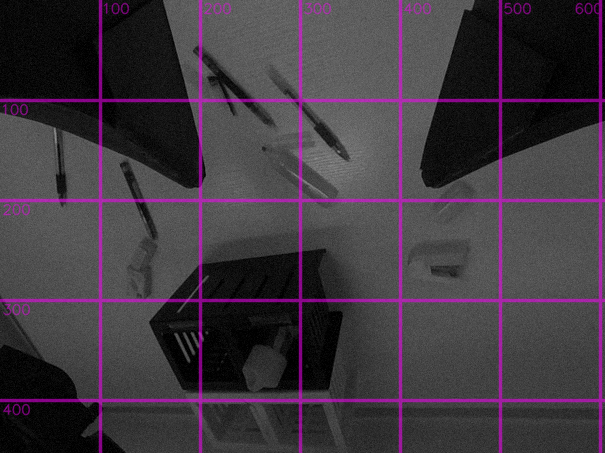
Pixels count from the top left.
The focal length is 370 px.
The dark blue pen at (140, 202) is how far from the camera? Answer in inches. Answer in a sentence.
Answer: The distance between the lens and the dark blue pen at (140, 202) is 19.8 inches.
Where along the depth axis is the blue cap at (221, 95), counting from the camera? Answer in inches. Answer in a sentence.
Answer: The camera is separated from the blue cap at (221, 95) by 16.4 inches.
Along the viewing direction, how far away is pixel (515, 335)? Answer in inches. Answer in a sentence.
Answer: In camera coordinates, pixel (515, 335) has a depth of 18.4 inches.
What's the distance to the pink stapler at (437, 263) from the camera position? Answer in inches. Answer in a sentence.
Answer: In camera coordinates, the pink stapler at (437, 263) has a depth of 16.7 inches.
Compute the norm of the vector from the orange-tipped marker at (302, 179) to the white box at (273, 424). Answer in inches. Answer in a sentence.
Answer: The distance separating the orange-tipped marker at (302, 179) and the white box at (273, 424) is roughly 11.9 inches.
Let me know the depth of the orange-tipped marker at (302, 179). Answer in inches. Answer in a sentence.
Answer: The orange-tipped marker at (302, 179) is at a depth of 17.0 inches.
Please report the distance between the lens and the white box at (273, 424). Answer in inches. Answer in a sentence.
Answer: Measured from the camera, the white box at (273, 424) is 17.9 inches away.
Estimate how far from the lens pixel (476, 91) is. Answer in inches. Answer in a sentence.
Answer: The distance from the camera to pixel (476, 91) is 4.2 inches.
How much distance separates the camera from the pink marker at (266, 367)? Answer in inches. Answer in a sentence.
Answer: From the viewpoint of this photo, the pink marker at (266, 367) is 15.1 inches away.
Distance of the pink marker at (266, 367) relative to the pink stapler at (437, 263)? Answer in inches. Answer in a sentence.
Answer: From the pink stapler at (437, 263) to the pink marker at (266, 367) it is 8.7 inches.
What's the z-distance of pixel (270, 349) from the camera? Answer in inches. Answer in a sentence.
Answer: Measured from the camera, pixel (270, 349) is 15.6 inches away.
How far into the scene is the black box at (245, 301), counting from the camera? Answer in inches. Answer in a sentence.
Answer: From where the picture was taken, the black box at (245, 301) is about 16.0 inches away.
